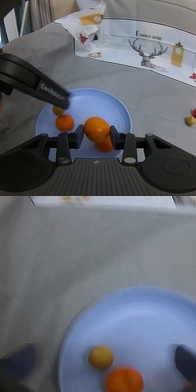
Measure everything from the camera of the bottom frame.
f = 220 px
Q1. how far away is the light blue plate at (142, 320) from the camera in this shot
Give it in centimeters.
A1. Somewhere near 25.4 centimeters.

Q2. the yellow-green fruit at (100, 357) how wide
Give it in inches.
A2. That'd be about 1.0 inches.

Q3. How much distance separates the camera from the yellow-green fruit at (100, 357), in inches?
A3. Maybe 8.4 inches.

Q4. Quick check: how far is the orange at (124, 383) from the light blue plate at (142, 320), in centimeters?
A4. Looks like 8.6 centimeters.

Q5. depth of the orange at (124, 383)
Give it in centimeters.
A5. 19.2 centimeters from the camera.

